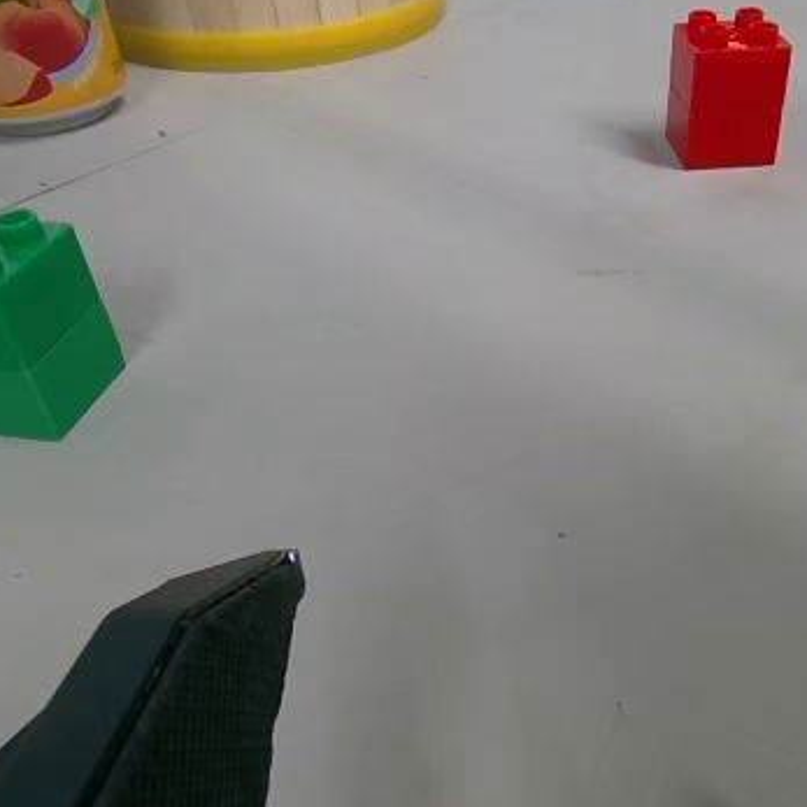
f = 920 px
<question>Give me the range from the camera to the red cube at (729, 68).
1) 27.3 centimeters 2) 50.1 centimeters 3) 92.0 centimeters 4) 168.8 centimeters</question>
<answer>1</answer>
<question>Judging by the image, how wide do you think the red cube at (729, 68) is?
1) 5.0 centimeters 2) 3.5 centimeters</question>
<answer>2</answer>
